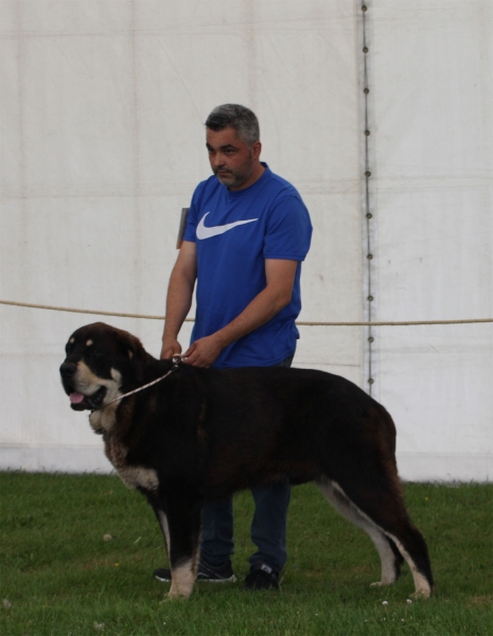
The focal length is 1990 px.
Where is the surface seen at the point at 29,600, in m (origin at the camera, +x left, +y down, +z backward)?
(1.00, 1.30, -9.14)

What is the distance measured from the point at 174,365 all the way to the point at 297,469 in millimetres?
725

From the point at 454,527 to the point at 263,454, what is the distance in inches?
133

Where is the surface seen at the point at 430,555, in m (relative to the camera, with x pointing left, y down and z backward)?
(-1.00, 1.29, -10.79)

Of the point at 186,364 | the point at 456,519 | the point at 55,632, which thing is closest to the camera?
the point at 55,632

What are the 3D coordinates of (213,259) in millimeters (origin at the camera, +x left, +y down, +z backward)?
(158, -283, -9586)

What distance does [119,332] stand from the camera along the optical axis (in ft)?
28.6

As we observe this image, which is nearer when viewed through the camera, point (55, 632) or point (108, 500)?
point (55, 632)

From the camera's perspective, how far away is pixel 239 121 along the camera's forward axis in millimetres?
9180

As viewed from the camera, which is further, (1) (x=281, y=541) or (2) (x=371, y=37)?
(2) (x=371, y=37)

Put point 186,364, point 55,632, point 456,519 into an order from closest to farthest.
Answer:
point 55,632
point 186,364
point 456,519

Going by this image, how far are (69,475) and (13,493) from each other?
0.95 metres

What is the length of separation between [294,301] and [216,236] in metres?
0.50

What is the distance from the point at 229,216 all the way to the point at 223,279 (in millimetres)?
299

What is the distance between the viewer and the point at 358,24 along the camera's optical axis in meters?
13.6

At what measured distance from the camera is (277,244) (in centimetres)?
923

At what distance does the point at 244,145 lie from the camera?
9227mm

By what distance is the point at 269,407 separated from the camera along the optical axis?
893cm

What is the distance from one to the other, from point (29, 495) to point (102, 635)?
5986mm

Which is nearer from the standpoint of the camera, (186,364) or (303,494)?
(186,364)

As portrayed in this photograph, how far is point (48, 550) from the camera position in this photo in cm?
1128

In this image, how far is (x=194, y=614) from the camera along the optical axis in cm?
805

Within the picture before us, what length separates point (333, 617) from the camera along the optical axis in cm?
777
